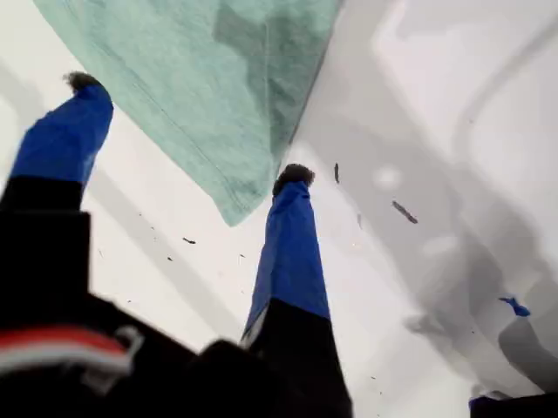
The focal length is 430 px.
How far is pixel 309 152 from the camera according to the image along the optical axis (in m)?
0.239

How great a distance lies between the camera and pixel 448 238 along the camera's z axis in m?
0.224

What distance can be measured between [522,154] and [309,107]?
10.2 centimetres

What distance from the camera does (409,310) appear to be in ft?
0.846

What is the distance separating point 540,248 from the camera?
20.6cm

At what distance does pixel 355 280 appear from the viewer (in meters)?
0.266

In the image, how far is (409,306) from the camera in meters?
0.257

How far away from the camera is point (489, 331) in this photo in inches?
9.46

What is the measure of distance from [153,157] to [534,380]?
0.271m

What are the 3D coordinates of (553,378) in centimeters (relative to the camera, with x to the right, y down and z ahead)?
(15.4, 9.4, 24.0)

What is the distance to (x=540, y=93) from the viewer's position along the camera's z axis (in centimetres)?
17.5

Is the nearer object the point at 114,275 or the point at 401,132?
the point at 401,132

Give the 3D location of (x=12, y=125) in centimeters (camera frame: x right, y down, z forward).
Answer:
(-20.9, -6.6, 34.2)

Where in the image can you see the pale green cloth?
[218, 96]

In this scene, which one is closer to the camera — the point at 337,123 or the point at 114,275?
the point at 337,123

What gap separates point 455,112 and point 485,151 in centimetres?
2.2

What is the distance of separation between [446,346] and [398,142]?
13.1 cm
